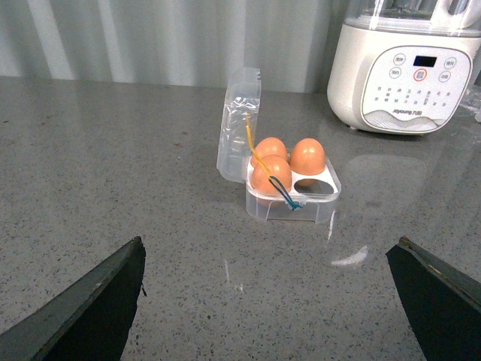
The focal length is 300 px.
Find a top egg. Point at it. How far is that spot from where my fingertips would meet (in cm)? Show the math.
Where the fingertips would meet: at (266, 248), depth ≈ 10.2 cm
Top egg: at (308, 156), depth ≈ 33.6 cm
Forward = object depth - fingertip depth = 33.6 - 10.2 = 23.4 cm
Right of the fingertips ≈ 6.8 cm
Down from the fingertips ≈ -5.4 cm
Total distance = sqrt(forward^2 + right^2 + down^2) = sqrt(23.4^2 + 6.8^2 + (-5.4)^2) = 25.0 cm
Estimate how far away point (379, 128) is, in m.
0.504
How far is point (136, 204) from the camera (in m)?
0.336
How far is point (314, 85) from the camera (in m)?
0.746
